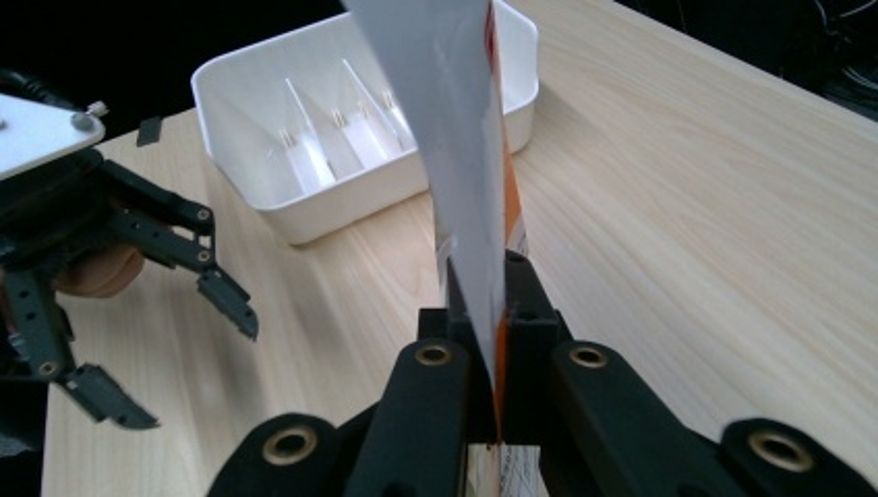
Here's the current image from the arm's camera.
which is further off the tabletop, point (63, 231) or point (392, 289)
Point (63, 231) is higher.
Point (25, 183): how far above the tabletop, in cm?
Its height is 14.1cm.
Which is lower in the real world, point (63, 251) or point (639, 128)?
Point (639, 128) is lower.
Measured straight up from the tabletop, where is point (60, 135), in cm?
Its height is 15.8cm.
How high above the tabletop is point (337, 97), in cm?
Its height is 3.2cm.
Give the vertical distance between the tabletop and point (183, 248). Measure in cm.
Its height is 9.3cm.
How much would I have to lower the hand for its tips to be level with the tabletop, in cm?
The drop is 15.5cm.
